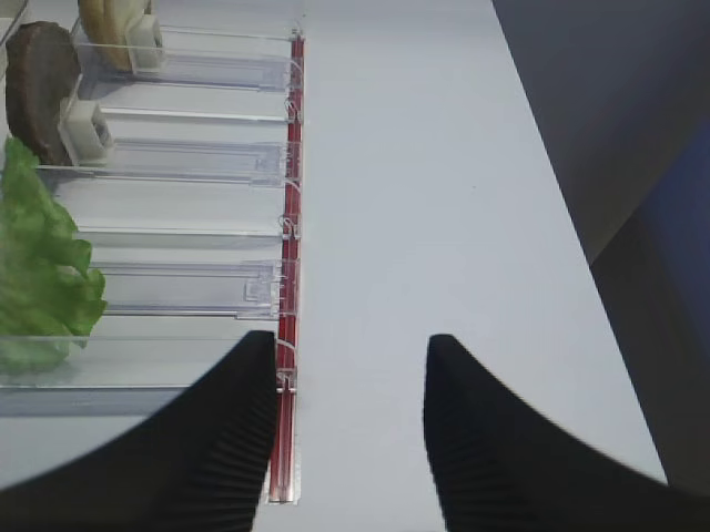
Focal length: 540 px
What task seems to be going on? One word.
Sandwich-making

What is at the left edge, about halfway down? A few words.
A frilly green lettuce leaf

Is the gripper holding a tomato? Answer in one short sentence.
No, the gripper isn't holding anything.

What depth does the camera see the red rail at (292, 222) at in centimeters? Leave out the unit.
36.7

